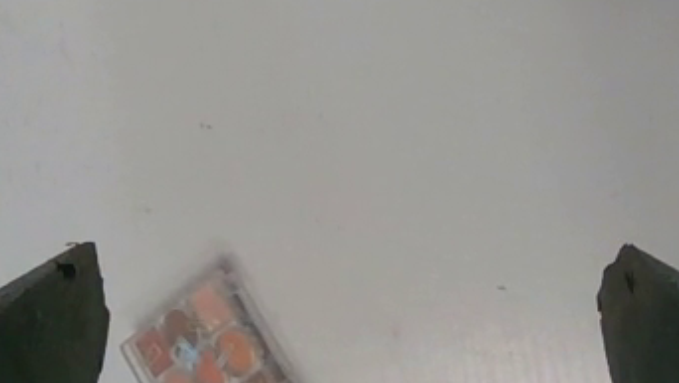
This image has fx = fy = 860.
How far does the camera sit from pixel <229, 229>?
Maybe 0.351 m.
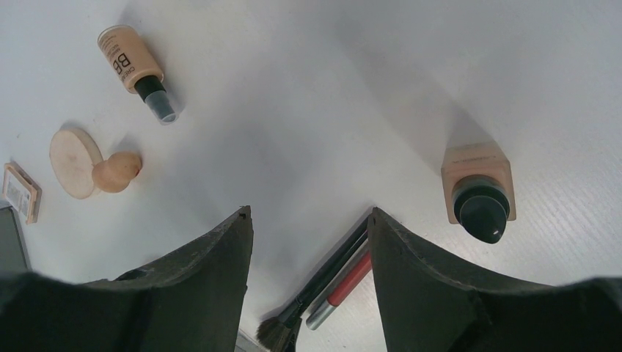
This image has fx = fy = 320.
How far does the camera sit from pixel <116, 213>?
Maybe 0.395 m.
